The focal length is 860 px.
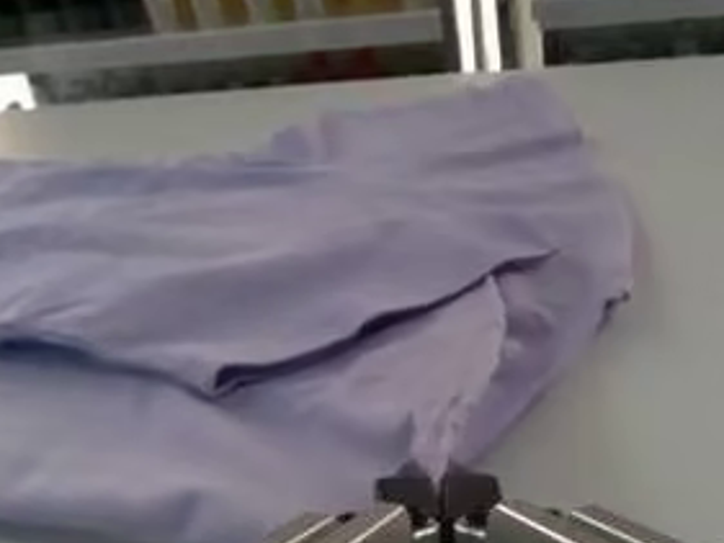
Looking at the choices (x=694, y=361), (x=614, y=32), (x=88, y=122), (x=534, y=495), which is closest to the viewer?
(x=534, y=495)

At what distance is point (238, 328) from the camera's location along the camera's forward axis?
0.353 meters

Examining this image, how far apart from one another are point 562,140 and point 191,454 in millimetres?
277

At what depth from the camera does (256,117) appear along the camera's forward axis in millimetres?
598

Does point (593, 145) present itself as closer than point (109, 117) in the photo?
Yes

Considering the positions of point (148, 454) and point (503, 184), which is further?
point (503, 184)

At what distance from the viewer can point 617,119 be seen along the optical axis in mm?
486

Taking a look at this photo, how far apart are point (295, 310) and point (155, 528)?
0.115m

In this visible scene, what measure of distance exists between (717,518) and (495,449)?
0.231 feet

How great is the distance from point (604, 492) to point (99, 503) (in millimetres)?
155

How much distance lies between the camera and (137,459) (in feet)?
0.951

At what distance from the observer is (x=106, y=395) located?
33.1 centimetres

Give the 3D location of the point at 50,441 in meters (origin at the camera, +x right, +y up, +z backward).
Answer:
(-0.110, -0.060, -0.308)

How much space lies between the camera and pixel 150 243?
1.424 feet

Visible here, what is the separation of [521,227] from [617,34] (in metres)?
0.917

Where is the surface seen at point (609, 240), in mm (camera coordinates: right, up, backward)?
(107, 13, -364)

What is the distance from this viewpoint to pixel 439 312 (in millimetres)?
341

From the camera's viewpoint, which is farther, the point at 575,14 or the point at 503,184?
the point at 575,14

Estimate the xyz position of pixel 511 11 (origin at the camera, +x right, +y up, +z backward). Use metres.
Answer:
(0.183, 0.316, -1.041)

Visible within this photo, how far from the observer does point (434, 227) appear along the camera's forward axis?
393 millimetres

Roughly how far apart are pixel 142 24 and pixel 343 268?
0.983 m

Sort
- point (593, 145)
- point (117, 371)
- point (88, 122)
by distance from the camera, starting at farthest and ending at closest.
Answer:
point (88, 122), point (593, 145), point (117, 371)

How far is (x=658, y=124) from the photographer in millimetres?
469
